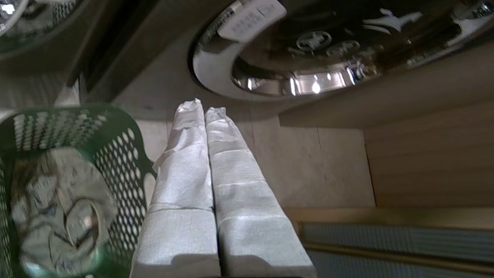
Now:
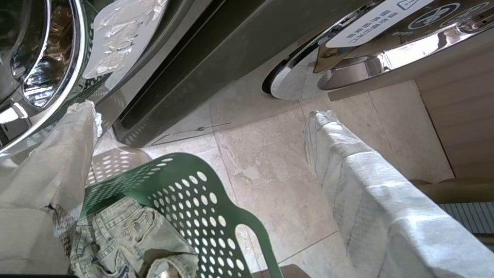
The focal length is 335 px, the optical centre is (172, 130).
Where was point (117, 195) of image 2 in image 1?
[65, 144]
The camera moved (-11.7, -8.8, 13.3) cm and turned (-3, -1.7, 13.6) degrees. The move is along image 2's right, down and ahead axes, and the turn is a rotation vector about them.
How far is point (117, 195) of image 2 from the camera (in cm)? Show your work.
Same point in image 1: (65, 144)
Lens distortion: small
Corrected for the turn = (65, 144) rotated by (3, 1.7, -13.6) degrees = (80, 150)
Disparity in y = 150 - 195 = -45 px
Pixels from centre = 150 - 130 = 20 px
Depth = (focal length × move down - pixels from centre × move ahead) / disparity = (335 × (-8.8) - 20 × 13.3) / (-45) = (-2948 - 266) / (-45) = -3214 / (-45) = 71.4 cm
